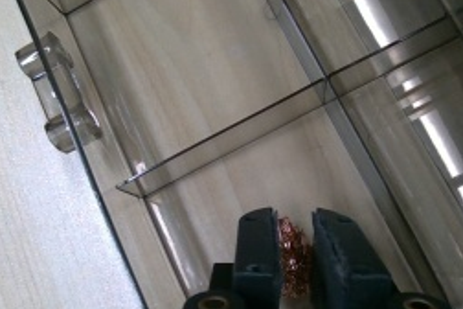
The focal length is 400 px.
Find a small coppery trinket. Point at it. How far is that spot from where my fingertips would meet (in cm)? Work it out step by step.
Where the fingertips would meet: at (284, 234), depth ≈ 11.2 cm
Small coppery trinket: at (294, 245), depth ≈ 9.6 cm
Forward = object depth − fingertip depth = 9.6 − 11.2 = -1.6 cm
Right of the fingertips ≈ 0.1 cm
Down from the fingertips ≈ 0.2 cm
Total distance = √(forward² + right² + down²) = √((-1.6)² + 0.1² + 0.2²) = 1.6 cm
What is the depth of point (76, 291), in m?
0.13
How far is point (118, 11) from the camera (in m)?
0.14
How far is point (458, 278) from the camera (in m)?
0.12
